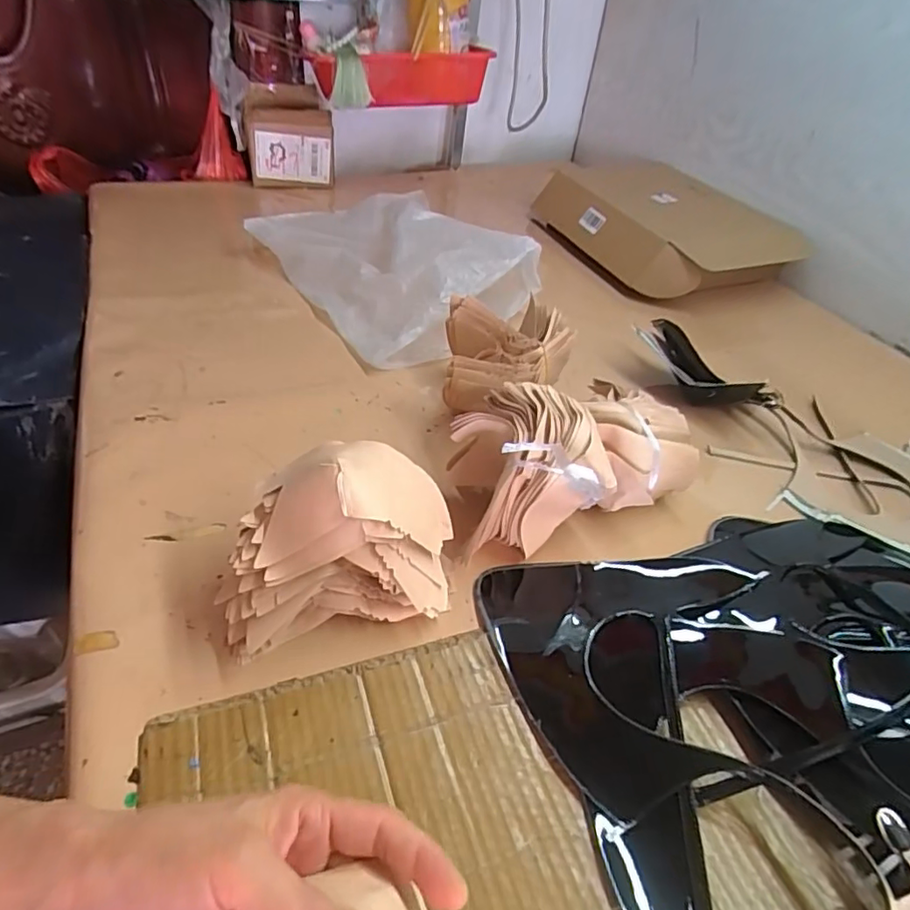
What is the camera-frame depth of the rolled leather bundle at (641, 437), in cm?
52.2
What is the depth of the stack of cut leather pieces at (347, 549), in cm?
38.9
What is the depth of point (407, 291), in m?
0.713
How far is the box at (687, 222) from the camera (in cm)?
96.0
